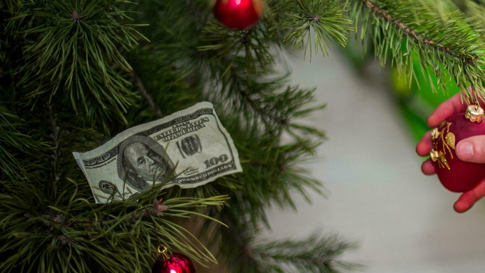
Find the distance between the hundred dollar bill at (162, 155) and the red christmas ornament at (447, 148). approx. 28 centimetres
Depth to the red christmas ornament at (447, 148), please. approx. 55 centimetres
